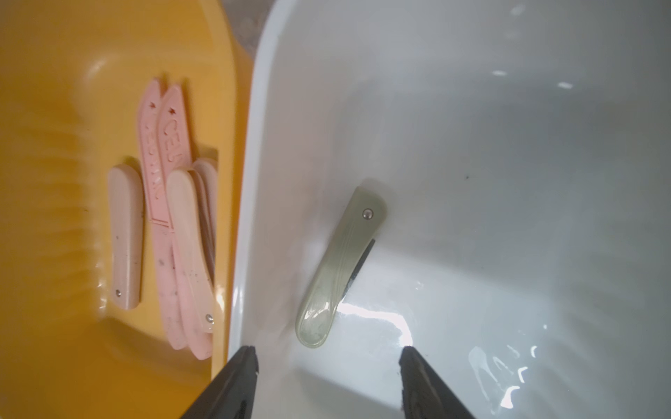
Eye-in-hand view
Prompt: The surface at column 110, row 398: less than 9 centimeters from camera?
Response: No

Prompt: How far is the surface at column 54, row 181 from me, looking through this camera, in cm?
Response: 17.3 centimeters

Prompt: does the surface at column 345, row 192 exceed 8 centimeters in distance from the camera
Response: Yes

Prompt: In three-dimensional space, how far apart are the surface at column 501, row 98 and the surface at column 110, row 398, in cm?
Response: 31.2 centimeters

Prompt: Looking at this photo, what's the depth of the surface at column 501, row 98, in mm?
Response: 118 millimeters

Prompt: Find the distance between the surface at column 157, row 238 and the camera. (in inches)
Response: 6.3 inches

